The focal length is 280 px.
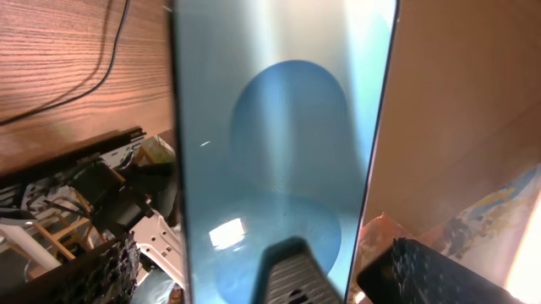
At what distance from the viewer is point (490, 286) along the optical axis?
0.061 metres

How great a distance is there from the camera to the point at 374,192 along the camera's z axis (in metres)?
0.875

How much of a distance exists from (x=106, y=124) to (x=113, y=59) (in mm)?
152

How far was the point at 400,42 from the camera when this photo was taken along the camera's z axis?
0.697m

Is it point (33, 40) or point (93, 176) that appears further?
point (93, 176)

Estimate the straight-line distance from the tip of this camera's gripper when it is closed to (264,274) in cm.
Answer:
1.9

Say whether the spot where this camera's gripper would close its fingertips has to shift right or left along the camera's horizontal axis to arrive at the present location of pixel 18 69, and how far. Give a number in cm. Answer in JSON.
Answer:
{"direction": "left", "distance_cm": 25.1}

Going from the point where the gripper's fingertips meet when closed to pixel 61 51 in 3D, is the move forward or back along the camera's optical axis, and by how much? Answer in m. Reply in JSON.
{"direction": "forward", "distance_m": 0.199}

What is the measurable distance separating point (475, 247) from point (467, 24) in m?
2.029

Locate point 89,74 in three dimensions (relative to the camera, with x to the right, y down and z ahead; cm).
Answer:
(-23.6, -10.1, 35.2)

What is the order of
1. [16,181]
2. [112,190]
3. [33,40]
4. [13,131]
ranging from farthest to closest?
[112,190] > [16,181] > [13,131] > [33,40]

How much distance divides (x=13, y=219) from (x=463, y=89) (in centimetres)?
94.5

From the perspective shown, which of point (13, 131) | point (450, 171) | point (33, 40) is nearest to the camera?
point (33, 40)

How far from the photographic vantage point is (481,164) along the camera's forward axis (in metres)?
0.737

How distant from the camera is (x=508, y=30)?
60.8cm

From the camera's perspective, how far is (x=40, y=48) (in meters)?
0.273

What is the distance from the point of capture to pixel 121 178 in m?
0.485

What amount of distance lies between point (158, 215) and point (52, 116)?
0.693ft

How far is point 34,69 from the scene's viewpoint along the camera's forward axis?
0.284 metres

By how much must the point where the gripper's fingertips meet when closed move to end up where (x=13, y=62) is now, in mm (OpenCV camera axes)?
(-247, -121, 167)

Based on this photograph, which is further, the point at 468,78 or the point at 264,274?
the point at 468,78

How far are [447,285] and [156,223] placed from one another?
0.462m

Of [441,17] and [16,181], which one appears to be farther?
[441,17]

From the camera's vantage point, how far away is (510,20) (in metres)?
0.601

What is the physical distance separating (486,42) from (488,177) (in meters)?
0.358

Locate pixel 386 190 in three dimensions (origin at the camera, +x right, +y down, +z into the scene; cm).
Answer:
(36.3, 11.8, 85.8)

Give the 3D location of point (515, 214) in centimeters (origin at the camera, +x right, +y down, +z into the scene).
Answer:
(163.9, 41.8, 182.0)
